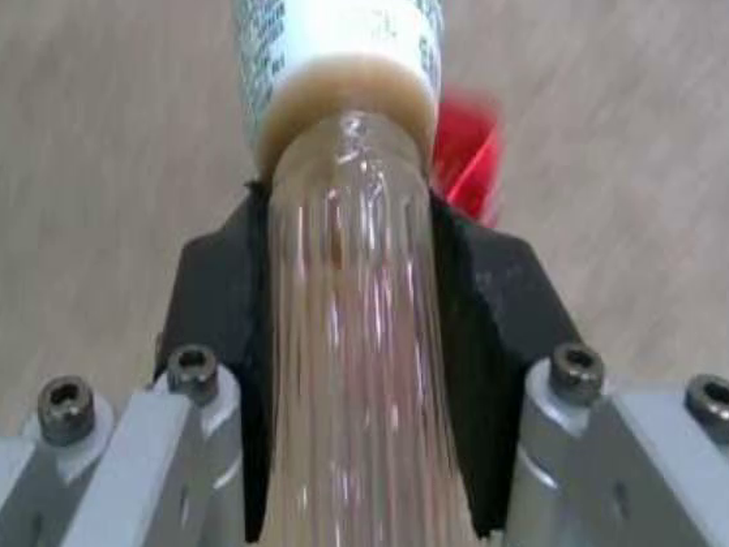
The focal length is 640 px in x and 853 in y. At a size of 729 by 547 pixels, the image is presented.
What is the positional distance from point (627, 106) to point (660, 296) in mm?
86

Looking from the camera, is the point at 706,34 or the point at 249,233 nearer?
the point at 249,233

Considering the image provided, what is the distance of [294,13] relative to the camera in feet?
0.37

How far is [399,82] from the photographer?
113 millimetres

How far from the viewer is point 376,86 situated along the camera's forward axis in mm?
111

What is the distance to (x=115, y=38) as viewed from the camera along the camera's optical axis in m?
0.28

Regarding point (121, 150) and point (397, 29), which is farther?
point (121, 150)

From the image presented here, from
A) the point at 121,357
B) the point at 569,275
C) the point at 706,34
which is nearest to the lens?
the point at 121,357

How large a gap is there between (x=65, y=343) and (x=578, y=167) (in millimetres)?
250

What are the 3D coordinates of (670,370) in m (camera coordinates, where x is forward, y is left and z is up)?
(0.306, -0.137, -0.032)

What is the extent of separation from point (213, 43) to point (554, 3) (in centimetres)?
20.0

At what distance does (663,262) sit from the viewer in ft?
1.08

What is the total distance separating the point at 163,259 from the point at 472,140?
0.12m

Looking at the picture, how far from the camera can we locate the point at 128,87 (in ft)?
0.88

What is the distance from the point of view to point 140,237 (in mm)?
247

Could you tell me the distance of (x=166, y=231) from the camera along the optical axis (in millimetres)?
251

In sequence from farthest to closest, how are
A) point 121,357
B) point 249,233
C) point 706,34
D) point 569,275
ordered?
point 706,34 → point 569,275 → point 121,357 → point 249,233

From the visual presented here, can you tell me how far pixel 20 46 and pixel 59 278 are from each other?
8.8 centimetres

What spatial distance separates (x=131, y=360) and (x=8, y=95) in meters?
0.10

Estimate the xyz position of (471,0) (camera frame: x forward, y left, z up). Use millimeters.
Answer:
(354, -58, 113)

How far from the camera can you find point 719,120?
37.9cm

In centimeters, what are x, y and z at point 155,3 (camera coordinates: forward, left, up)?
(28.9, 9.9, 9.7)
